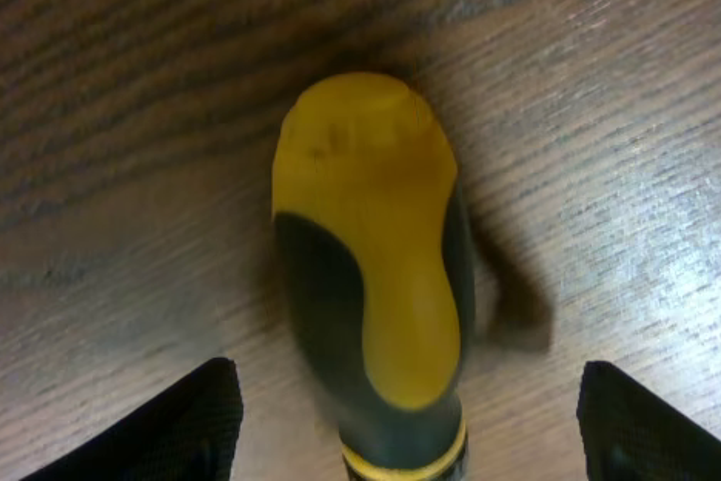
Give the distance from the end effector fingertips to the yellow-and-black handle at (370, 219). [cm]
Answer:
Around 4.5 cm, I'd say.
